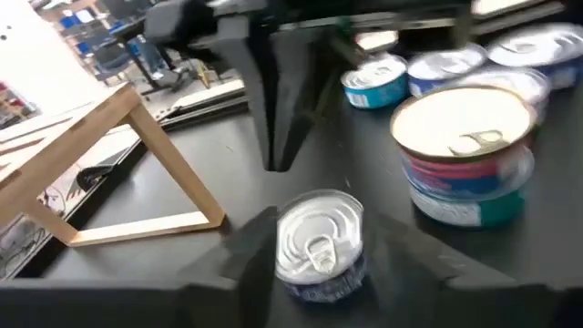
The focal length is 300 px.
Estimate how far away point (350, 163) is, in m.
0.323
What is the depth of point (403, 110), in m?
0.235
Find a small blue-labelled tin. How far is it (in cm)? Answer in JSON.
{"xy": [318, 239], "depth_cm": 20.5}
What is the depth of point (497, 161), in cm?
17.6
